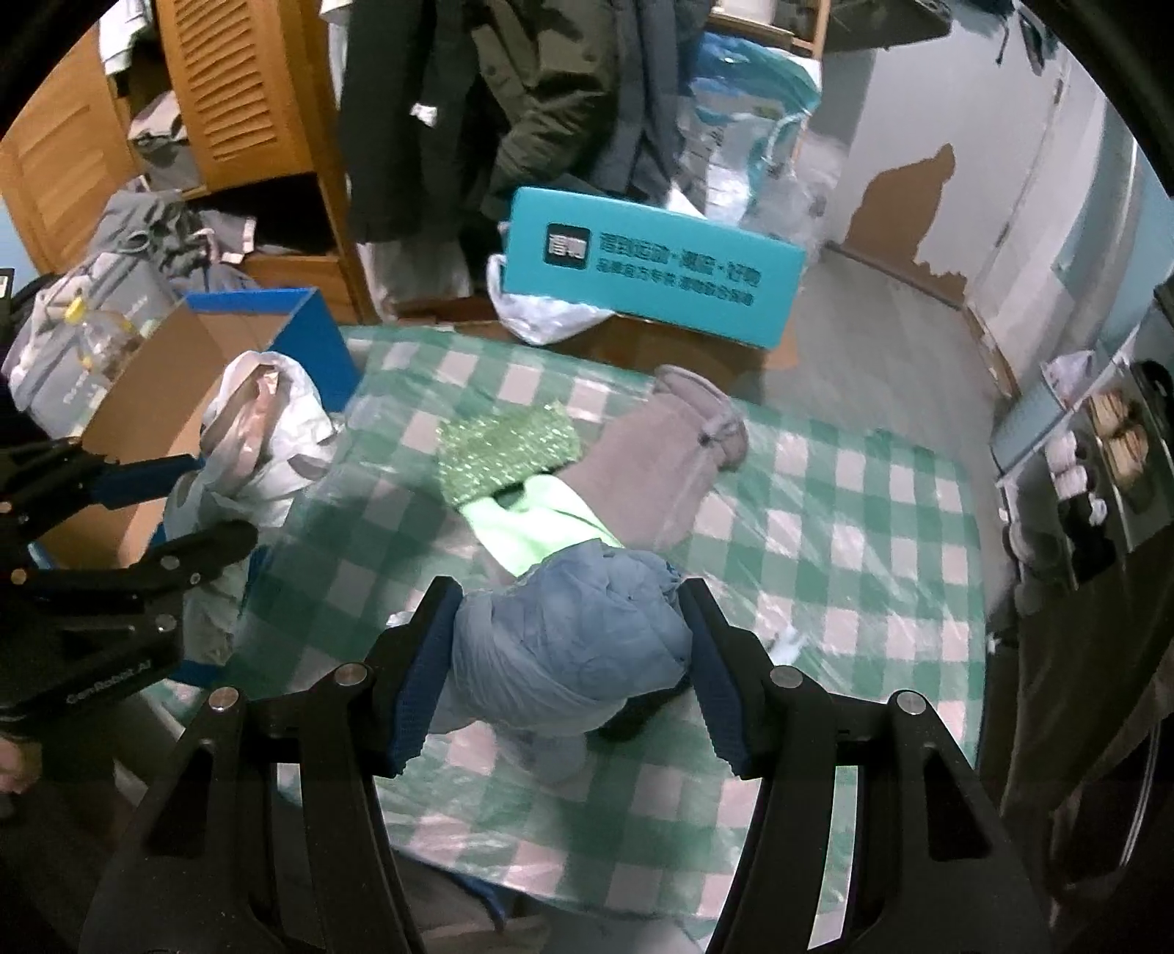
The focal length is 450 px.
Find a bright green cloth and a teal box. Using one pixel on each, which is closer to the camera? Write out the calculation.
Bright green cloth: pixel (544, 529), depth ~ 27.9 cm
Teal box: pixel (646, 272), depth ~ 47.4 cm
Depths: 27.9 < 47.4
Answer: bright green cloth
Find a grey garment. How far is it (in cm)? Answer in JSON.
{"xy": [661, 470], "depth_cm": 30.2}
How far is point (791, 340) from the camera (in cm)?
62.5
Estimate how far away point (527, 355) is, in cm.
38.8
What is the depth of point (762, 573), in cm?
31.3
